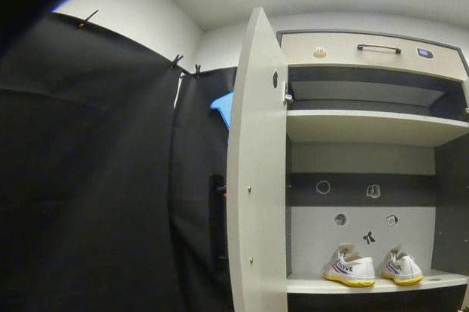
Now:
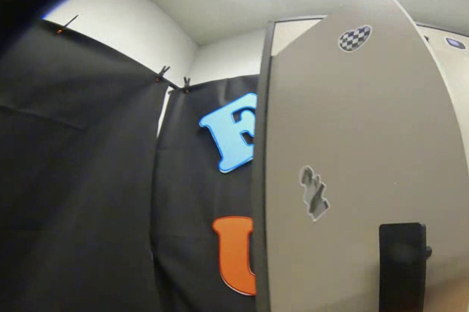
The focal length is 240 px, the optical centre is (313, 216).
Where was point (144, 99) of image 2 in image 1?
[161, 85]
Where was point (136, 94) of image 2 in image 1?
[154, 80]
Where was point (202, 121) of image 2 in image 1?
[213, 104]
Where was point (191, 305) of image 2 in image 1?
[202, 263]
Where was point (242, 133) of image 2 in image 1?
hidden
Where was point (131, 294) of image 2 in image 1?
[150, 252]
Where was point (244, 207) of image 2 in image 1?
hidden
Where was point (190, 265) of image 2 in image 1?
[201, 226]
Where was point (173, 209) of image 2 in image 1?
[188, 179]
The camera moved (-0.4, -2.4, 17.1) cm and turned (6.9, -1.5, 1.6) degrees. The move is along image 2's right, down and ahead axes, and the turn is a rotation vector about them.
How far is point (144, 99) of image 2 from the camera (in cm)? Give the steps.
Match in image 1: (161, 85)
Lens distortion: too large to triangulate
Estimated depth ≈ 62.9 cm
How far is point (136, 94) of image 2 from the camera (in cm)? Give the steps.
Match in image 1: (154, 80)
Lens distortion: too large to triangulate
Estimated depth ≈ 58.7 cm
